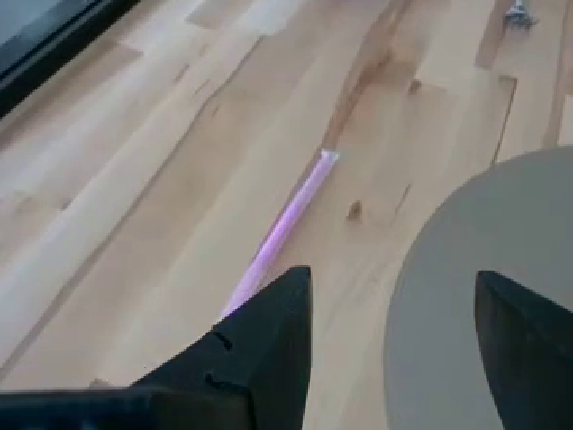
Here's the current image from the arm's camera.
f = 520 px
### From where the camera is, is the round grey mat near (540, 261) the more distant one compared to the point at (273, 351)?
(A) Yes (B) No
A

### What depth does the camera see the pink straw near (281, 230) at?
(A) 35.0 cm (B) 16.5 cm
A

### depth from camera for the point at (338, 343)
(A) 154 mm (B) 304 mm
B

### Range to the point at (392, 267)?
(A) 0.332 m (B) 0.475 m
A

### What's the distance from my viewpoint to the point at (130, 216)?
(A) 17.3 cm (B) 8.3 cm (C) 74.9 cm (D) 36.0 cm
D

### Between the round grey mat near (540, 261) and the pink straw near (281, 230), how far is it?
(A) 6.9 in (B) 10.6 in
A

